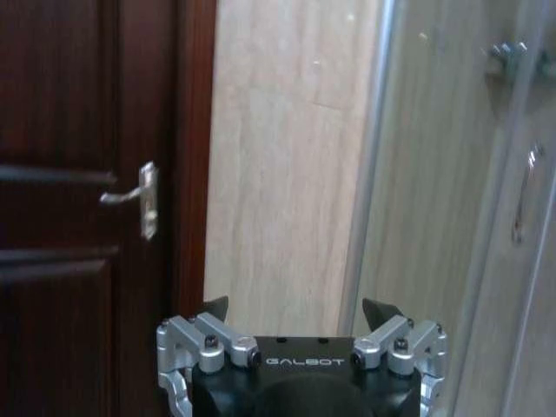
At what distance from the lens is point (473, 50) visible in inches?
25.55

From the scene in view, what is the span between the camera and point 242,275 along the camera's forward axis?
30.10 inches

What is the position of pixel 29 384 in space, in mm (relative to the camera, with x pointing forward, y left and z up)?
(656, 574, -293)

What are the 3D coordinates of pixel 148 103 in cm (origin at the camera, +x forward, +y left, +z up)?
(65.9, 30.7, 19.1)

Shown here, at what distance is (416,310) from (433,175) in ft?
0.89

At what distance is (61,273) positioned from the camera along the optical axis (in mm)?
644

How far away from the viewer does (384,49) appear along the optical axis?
0.85 metres

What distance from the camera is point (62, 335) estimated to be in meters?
0.67

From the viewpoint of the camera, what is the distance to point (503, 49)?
60.0 cm

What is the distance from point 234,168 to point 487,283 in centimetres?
60.6

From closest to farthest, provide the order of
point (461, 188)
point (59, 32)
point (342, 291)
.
point (59, 32) < point (461, 188) < point (342, 291)

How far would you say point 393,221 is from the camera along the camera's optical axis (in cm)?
82.7

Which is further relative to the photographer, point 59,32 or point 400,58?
point 400,58

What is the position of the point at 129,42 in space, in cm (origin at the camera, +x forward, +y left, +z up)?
(62.2, 33.0, 28.2)

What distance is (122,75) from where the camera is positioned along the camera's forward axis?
2.065 feet

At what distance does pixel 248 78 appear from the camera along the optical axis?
0.69m

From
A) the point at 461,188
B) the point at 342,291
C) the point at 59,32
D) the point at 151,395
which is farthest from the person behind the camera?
the point at 342,291

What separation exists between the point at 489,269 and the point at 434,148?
0.25 metres

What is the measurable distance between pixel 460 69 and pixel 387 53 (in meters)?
0.23

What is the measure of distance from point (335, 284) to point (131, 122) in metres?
0.68

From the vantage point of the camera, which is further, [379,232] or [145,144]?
[379,232]

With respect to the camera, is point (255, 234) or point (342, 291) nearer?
point (255, 234)

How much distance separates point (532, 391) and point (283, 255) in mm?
593
